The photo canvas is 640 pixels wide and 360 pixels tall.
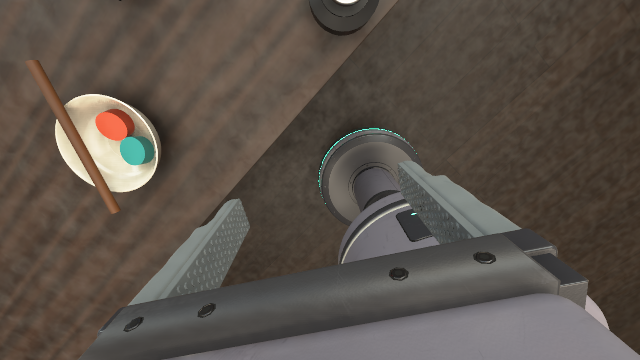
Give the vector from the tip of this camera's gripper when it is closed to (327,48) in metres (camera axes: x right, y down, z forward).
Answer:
(0.012, -0.237, 0.267)

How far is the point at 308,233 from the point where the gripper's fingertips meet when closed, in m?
1.26

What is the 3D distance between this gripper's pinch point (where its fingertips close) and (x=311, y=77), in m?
0.34

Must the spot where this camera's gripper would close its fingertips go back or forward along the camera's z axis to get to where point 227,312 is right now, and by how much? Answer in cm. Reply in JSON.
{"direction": "back", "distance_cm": 11.9}

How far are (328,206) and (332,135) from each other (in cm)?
36.0

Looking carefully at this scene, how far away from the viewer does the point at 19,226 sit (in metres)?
0.56

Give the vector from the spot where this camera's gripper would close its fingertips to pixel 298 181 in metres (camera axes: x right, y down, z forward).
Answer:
(-0.108, -0.004, 1.131)

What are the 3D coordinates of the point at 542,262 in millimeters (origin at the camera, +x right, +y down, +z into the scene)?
(61, 23, 72)

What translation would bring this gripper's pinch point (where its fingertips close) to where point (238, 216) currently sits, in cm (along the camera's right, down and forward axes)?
(-5.5, 1.3, -0.9)

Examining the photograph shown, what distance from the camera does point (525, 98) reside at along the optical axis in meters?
1.19

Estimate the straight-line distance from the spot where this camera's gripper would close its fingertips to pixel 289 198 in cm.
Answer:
117.5

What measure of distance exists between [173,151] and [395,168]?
764 millimetres

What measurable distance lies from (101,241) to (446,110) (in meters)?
1.31

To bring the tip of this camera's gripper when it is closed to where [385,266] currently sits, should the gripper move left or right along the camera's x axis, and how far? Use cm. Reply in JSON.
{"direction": "right", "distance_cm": 1.7}

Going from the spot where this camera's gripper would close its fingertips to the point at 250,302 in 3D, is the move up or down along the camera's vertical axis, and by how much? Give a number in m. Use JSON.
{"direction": "down", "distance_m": 0.020}

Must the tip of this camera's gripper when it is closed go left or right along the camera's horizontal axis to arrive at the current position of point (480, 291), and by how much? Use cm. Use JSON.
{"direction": "right", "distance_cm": 3.3}

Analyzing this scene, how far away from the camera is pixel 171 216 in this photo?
55.7 centimetres

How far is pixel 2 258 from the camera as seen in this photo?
0.59 m

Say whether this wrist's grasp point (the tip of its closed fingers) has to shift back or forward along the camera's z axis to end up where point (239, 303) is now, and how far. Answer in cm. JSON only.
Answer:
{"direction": "back", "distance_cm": 11.7}

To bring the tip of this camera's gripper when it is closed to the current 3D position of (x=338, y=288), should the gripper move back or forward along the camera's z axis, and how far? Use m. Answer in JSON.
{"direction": "back", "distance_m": 0.120}
